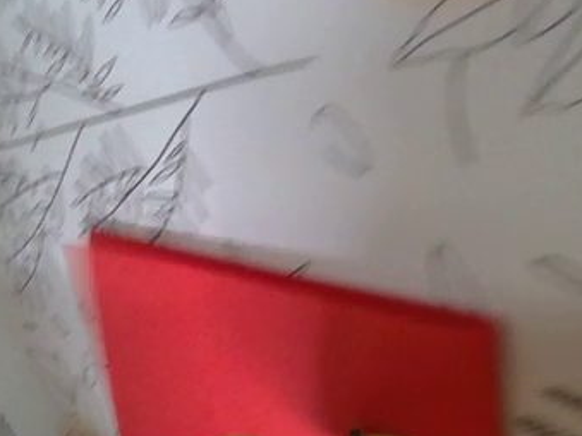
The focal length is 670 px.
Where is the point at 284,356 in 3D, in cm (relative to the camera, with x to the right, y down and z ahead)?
(-0.1, 2.1, 10.4)

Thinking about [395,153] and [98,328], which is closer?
[395,153]

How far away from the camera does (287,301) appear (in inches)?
3.96

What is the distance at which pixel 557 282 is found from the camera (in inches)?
2.79

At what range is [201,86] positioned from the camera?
106 millimetres

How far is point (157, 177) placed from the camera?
0.120m

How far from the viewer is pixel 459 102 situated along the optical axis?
74mm

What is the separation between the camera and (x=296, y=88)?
3.59 inches

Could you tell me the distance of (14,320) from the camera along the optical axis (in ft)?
0.609

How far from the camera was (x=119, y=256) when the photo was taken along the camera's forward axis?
0.439 ft

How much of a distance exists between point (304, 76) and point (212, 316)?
4.7 centimetres

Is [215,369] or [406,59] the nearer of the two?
[406,59]

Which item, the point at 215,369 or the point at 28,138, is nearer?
the point at 215,369

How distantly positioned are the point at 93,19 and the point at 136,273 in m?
0.048

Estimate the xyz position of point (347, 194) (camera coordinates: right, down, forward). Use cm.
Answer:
(0.8, -0.3, 8.9)

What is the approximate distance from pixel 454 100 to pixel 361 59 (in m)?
0.014

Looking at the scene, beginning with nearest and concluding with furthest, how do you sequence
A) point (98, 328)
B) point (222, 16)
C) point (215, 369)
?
1. point (222, 16)
2. point (215, 369)
3. point (98, 328)

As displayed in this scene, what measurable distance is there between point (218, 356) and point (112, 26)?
0.061m

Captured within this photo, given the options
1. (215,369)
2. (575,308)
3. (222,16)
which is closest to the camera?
(575,308)

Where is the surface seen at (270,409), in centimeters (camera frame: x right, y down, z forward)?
(-0.3, 3.1, 11.0)

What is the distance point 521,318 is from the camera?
75 mm

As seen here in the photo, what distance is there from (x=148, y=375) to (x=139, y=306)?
1.5 cm

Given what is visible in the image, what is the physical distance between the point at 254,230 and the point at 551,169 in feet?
0.160
